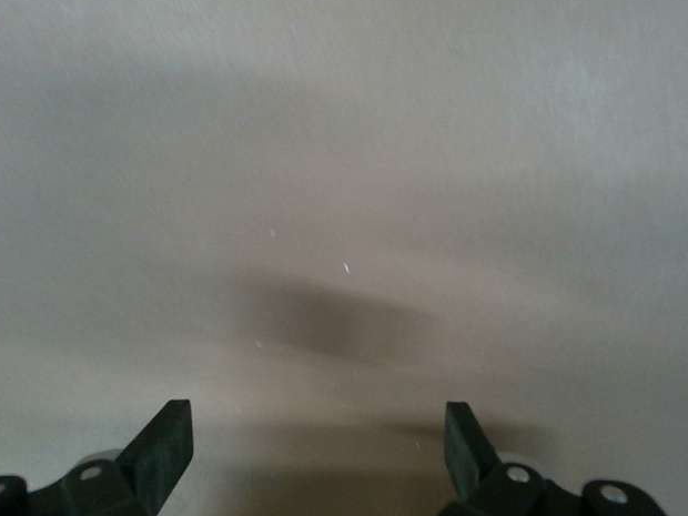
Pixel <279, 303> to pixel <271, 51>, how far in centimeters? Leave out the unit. 10.5
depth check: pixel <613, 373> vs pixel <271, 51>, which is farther pixel <613, 373>
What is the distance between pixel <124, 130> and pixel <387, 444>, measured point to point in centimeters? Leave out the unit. 19.1
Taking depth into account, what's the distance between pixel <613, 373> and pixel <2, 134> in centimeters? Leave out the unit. 28.8
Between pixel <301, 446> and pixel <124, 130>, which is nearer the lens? pixel <124, 130>
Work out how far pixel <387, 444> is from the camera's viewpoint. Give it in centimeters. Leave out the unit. 21.8
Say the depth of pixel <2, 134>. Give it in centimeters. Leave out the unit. 18.4
